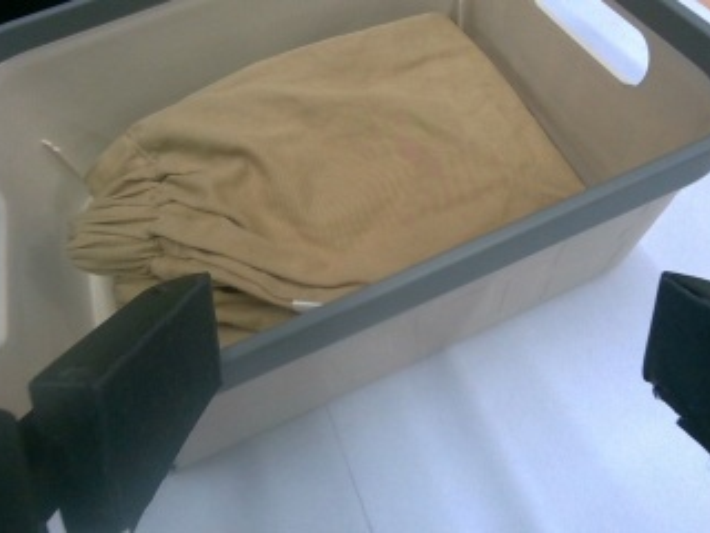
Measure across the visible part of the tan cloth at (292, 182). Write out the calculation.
Real span ≈ 20.7 cm
Edges: (95, 270), (508, 87)
Span in pixels = √((508 - 95)² + (270 - 87)²) = 452 px
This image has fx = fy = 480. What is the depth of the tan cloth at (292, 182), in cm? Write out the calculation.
Depth = focal length · real span / span in pixels = 480 · 20.7 / 452 = 22.0 cm
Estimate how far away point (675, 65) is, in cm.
16.9
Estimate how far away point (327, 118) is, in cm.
22.5
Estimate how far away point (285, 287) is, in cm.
19.1
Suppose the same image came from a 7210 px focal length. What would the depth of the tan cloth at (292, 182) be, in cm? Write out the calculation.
Depth = focal length · real span / span in pixels = 7210 · 20.7 / 452 = 330.2 cm
